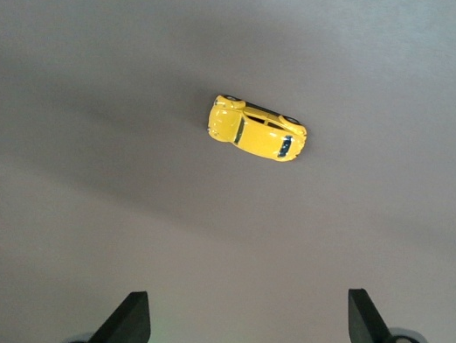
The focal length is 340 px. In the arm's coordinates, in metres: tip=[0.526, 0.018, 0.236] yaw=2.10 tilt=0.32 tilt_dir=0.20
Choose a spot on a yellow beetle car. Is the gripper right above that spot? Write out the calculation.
Yellow beetle car: pixel (266, 134)
Where the gripper would land: (279, 149)
Offset right in the image ≈ -0.013 m
Offset up in the image ≈ 0.017 m
Image right, in the arm's axes = (cos(yaw), sin(yaw)) = (cos(2.10), sin(2.10)) = (-0.505, 0.863)
Image up, in the arm's axes = (-sin(yaw), cos(yaw)) = (-0.863, -0.505)
Move = offset right · image right + offset up · image up = -0.013 · (-0.505, 0.863) + 0.017 · (-0.863, -0.505) = (-0.008, -0.020) m
Goal = tip + move = (0.526, 0.018) + (-0.008, -0.020) = (0.518, -0.002) m
Distance to move = √((-0.008)² + (-0.020)²) = 0.022 m
Lined up (within 0.02 m)? 0.022 ≥ 0.02, so no
